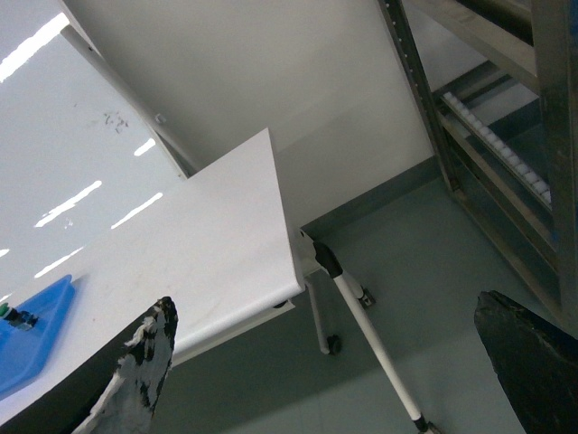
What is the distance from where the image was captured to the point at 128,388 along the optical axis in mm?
75

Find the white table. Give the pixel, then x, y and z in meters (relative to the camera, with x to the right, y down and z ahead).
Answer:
(218, 245), at (-0.141, 0.033, 0.648)

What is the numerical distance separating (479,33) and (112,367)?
24.68 inches

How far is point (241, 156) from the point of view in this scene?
823 mm

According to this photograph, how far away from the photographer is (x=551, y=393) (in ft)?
0.25

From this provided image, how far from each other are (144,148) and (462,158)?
908 millimetres

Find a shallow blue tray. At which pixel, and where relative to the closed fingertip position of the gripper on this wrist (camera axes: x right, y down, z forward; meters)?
(32,330), offset (-0.614, 0.213, 0.723)

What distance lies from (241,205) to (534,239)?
69.8 centimetres

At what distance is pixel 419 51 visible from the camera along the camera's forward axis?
113.1cm

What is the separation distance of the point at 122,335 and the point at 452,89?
1360mm

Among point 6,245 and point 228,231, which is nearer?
point 228,231

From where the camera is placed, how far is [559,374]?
0.240 feet

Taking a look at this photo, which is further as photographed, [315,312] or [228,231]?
[315,312]

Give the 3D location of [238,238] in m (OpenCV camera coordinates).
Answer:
(-0.101, 0.019, 0.628)

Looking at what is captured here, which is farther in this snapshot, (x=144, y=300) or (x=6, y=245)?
(x=6, y=245)

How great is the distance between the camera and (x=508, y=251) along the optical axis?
3.379 feet

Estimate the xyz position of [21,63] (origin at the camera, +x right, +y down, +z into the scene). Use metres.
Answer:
(-0.645, -0.384, 0.843)

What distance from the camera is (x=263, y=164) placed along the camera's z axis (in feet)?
2.47

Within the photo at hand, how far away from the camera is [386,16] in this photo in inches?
35.48
